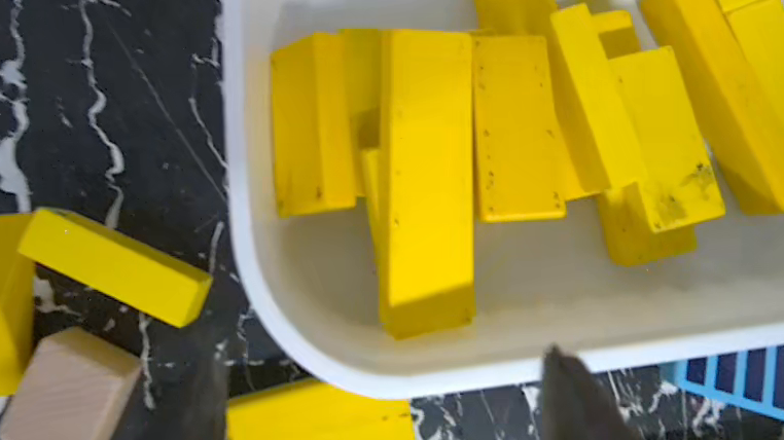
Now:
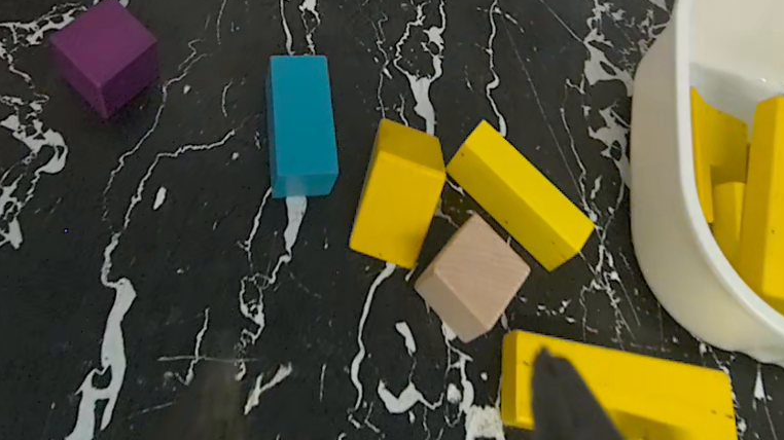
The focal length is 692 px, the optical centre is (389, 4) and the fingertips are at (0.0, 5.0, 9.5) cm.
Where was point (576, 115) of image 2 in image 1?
[212, 99]
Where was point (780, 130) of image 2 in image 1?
[398, 79]
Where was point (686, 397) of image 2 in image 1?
[351, 415]
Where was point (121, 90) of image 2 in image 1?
out of view
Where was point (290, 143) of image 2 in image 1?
out of view
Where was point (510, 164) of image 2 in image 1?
[85, 246]
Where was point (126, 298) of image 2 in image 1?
out of view
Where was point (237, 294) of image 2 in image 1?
out of view
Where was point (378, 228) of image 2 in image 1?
out of view
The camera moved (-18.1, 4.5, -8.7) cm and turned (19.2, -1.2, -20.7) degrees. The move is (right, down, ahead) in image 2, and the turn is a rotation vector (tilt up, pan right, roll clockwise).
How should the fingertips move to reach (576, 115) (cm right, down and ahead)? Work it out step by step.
Same point in image 1: (212, 99)
Lens distortion: small
Corrected for the turn = (212, 99) rotated by (-19.2, 1.2, 20.7) degrees = (144, 273)
Disparity in x = 144 - 576 = -432 px
Pixels from centre = 144 - 389 = -245 px
Depth = (focal length * move right - pixels from centre * move ahead) / disparity = (692 * (-18.1) - (-245) * (-8.7)) / (-432) = (-12525.2 - 2131.5) / (-432) = -14656.7 / (-432) = 33.9 cm
Right of the camera ~ 9.1 cm
Down from the camera ~ 5.1 cm
From the fingertips = (right, down, depth) - fingertips = (9.1, 5.1, 33.9) - (0.0, 5.0, 9.5) = (9.1, 0.1, 24.4) cm
Between the fingers? no
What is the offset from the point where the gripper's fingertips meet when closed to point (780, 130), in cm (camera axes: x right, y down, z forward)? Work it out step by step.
Same point in image 1: (398, 79)
Lens distortion: small
Corrected for the turn = (398, 79) rotated by (-19.2, 1.2, 20.7) degrees = (340, 328)
Disparity in x = 340 - 780 = -440 px
Pixels from centre = 340 - 389 = -49 px
Depth = (focal length * move right - pixels from centre * move ahead) / disparity = (692 * (-18.1) - (-49) * (-8.7)) / (-440) = (-12525.2 - 426.3) / (-440) = -12951.5 / (-440) = 29.4 cm
Right of the camera ~ 16.7 cm
Down from the camera ~ 5.0 cm
From the fingertips = (right, down, depth) - fingertips = (16.7, 5.0, 29.4) - (0.0, 5.0, 9.5) = (16.7, 0.0, 19.9) cm
Between the fingers? no
